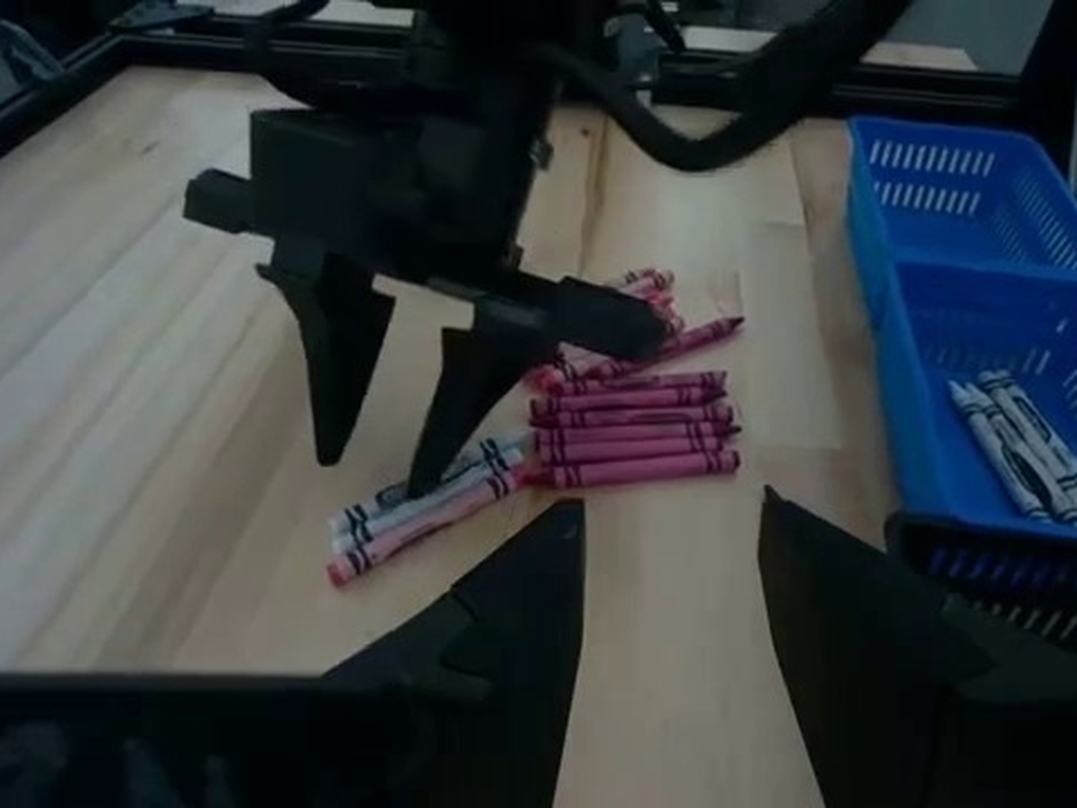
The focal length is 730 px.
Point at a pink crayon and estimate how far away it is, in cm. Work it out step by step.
Location: (366, 557)
Endpoints: (330, 576), (533, 465)
Size in the image = √((533 - 330)² + (576 - 465)²) = 231 px
Physical size ≈ 8.9 cm
Depth = focal length × physical size / size in the image = 730 × 8.9 / 231 = 28.1 cm
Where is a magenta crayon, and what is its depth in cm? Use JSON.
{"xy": [676, 380], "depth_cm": 34.4}
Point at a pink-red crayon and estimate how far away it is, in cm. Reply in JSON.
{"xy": [701, 463], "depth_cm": 31.1}
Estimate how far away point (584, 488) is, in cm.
30.5
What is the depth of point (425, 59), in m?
0.219
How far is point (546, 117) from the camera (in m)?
0.231
